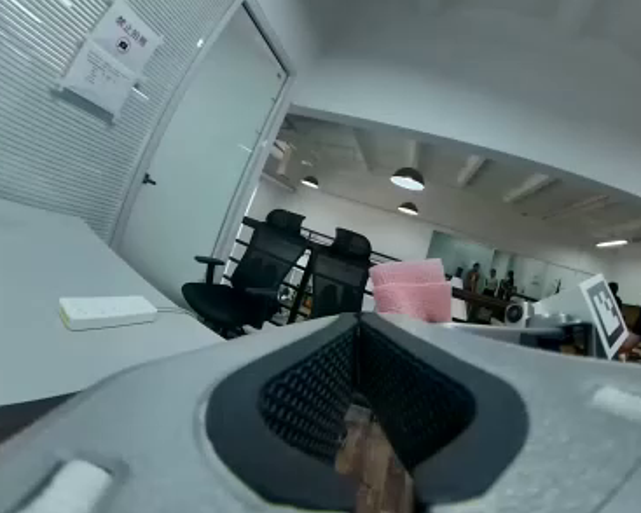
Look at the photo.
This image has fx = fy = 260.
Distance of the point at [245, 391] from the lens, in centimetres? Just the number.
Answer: 6.7
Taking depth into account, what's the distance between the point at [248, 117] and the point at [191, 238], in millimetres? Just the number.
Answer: 1137
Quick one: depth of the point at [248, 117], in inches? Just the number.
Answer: 82.5
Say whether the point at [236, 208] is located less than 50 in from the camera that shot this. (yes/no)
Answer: No
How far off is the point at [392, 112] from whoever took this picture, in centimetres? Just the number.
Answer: 207.6
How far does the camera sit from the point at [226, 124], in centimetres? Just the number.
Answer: 193.6
